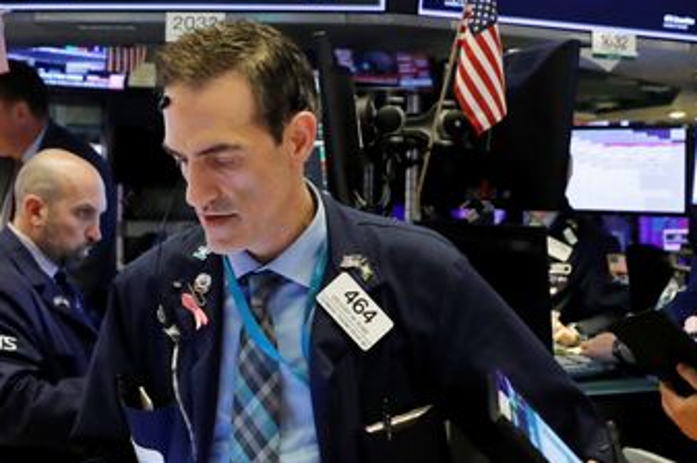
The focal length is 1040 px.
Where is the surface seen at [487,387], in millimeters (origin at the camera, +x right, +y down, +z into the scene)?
(248, 283, 1888)

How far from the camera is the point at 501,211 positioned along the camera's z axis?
9.89ft

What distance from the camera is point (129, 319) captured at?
208 cm

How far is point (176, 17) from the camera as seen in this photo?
12.8 ft

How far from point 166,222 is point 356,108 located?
60.3 inches

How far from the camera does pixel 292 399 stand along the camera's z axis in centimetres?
189

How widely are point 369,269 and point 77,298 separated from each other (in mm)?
1695

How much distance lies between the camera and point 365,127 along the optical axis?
3.05 m

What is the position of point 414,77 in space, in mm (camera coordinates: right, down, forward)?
(316, -746, 5208)

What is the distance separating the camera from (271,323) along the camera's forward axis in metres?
1.96

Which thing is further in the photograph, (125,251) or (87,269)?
(125,251)

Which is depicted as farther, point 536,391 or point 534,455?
point 536,391

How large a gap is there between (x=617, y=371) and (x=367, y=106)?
124 cm

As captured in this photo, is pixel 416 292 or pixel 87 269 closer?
pixel 416 292

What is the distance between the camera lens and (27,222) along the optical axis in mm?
3265

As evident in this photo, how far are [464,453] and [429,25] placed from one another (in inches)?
77.0

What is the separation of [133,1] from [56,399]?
1.72 m

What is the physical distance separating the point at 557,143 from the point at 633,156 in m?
3.77

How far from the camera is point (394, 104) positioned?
9.99ft

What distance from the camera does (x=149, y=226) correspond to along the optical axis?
4.54 meters

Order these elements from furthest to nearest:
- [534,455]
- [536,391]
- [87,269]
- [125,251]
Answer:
[125,251] → [87,269] → [536,391] → [534,455]

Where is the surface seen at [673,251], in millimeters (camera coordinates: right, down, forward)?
(1898, 125, 6276)

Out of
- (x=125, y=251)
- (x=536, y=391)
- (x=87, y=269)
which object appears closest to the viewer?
(x=536, y=391)
